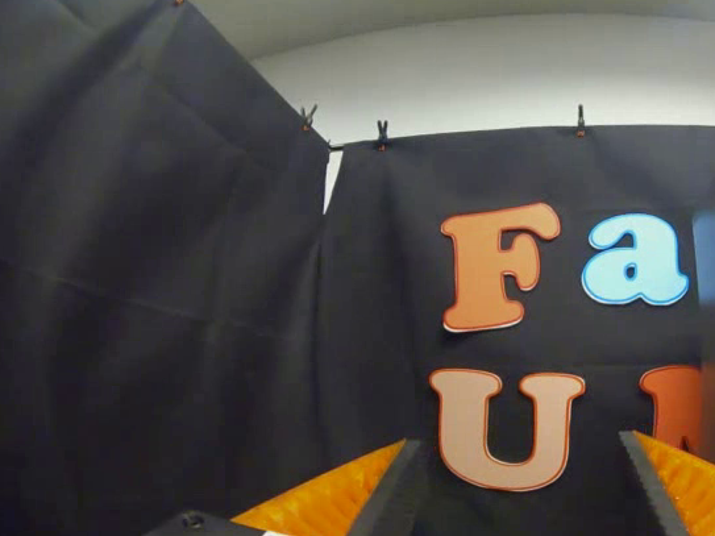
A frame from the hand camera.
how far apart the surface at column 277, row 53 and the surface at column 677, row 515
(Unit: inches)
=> ~130.5 inches
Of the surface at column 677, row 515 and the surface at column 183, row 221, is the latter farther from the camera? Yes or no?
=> yes
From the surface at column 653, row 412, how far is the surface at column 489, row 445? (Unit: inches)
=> ~15.0 inches
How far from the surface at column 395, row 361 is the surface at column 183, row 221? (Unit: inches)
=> ~24.1 inches
